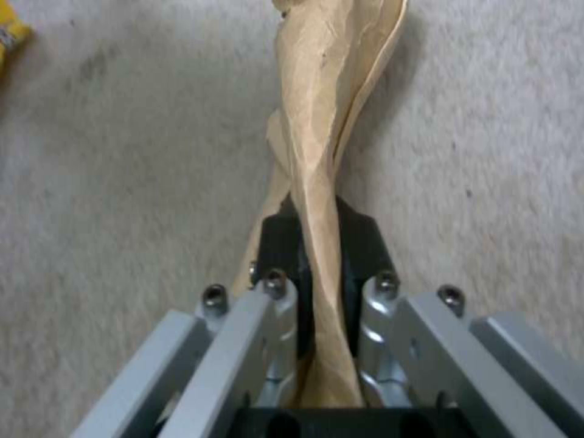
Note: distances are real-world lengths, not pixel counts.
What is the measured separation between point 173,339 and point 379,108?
0.14 m

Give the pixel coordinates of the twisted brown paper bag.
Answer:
(328,91)

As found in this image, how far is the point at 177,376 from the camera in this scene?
0.218ft

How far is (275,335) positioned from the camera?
80 millimetres

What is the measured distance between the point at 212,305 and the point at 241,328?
1.8cm

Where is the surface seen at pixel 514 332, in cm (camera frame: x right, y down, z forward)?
(5.1, 1.9, 6.7)

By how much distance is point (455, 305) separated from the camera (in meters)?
0.08

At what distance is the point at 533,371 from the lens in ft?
0.20

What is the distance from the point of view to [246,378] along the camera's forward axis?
6.4cm

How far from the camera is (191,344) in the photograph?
2.83 inches

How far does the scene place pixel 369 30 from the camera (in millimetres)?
135

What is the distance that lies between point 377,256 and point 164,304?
0.11 m

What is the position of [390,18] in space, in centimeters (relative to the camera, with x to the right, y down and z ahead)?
(4.8, -7.5, 14.4)

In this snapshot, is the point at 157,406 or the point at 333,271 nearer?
the point at 157,406

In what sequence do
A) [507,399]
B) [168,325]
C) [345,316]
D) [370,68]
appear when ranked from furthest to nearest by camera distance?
[370,68], [345,316], [168,325], [507,399]

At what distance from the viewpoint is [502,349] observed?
67mm

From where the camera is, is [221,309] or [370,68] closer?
[221,309]
